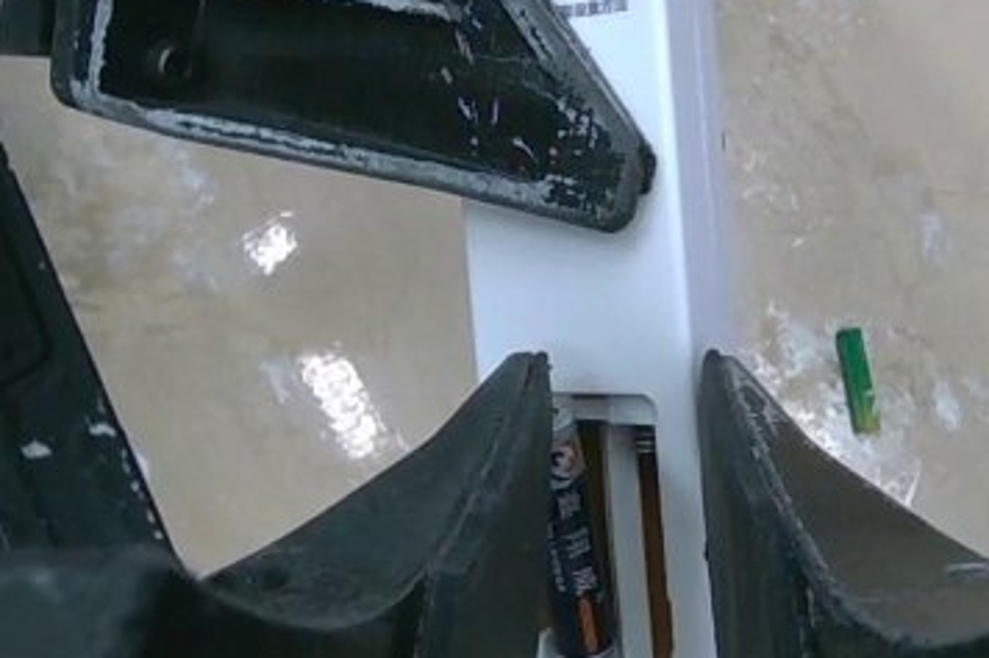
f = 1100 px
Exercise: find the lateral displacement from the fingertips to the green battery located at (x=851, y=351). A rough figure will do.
right: 9 cm
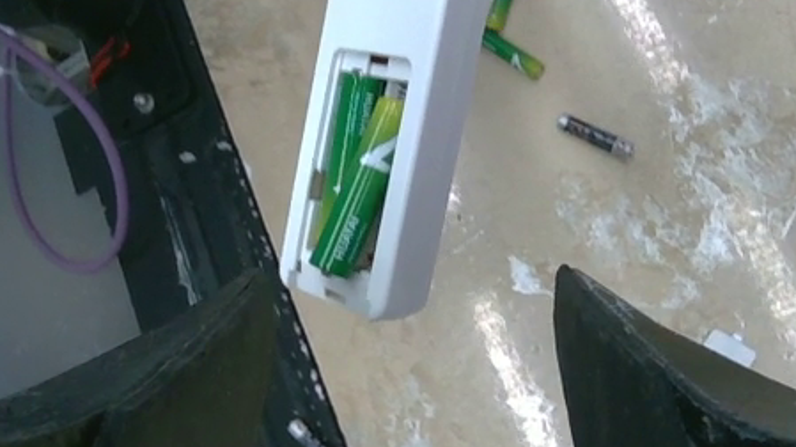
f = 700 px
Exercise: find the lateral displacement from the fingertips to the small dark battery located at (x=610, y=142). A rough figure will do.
right: 11 cm
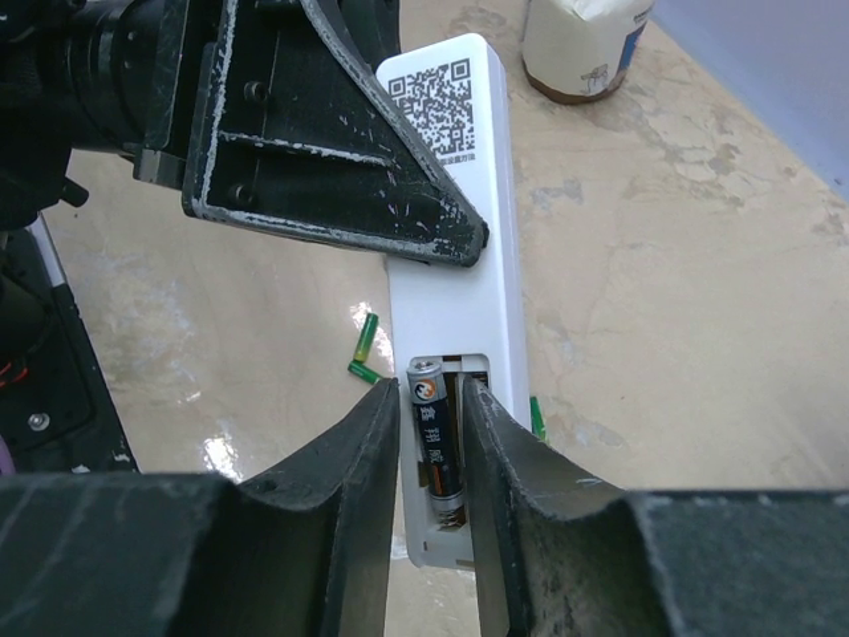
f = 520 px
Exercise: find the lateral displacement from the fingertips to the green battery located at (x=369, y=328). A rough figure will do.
left: 5 cm
